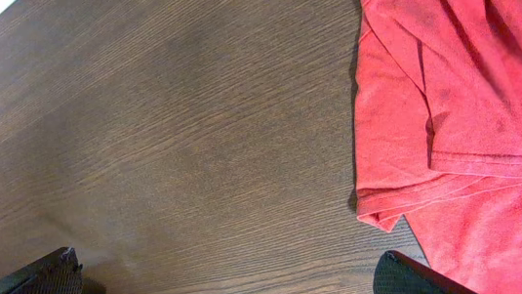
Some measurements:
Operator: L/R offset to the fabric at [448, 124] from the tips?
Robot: 0.160 metres to the right
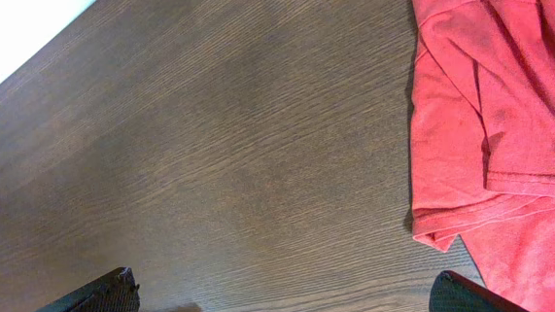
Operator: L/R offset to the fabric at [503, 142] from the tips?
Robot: 0.160 metres to the right
